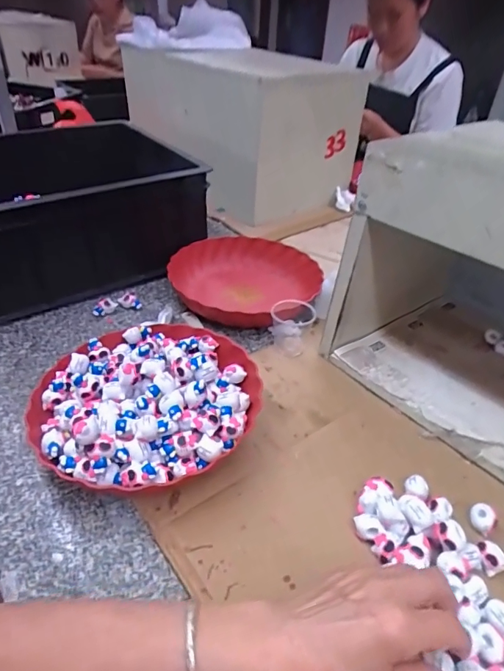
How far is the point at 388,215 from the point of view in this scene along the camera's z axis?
46.4 cm

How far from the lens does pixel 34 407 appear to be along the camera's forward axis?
47.4cm

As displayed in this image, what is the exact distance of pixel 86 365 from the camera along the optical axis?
53.1 centimetres

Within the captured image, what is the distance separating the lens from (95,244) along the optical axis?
685mm

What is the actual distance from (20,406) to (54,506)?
0.512 feet

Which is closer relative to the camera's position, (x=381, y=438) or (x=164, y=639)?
(x=164, y=639)

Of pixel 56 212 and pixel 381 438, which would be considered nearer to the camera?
pixel 381 438

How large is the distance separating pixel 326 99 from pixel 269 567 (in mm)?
826

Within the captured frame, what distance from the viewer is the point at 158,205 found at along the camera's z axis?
70.3cm

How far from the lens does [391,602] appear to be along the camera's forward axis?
274 millimetres

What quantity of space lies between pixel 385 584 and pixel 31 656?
21.3 cm

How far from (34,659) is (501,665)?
32.2 centimetres

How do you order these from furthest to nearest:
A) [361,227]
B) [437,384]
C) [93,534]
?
[437,384] → [361,227] → [93,534]

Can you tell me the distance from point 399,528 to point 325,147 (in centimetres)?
79.5

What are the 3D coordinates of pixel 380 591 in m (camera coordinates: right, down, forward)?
(0.082, 0.163, 0.280)

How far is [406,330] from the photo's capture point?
2.153 feet

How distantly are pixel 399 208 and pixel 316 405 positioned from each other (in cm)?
24.9

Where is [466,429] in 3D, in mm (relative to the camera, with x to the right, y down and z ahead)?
(242, 106, 496)

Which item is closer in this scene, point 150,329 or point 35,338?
point 150,329

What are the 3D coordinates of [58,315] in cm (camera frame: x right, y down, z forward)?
(-30.2, -3.1, 68.5)

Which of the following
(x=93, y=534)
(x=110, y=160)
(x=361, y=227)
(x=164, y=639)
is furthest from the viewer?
(x=110, y=160)

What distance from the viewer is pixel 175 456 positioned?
1.415 feet

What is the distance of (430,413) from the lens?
0.524 metres
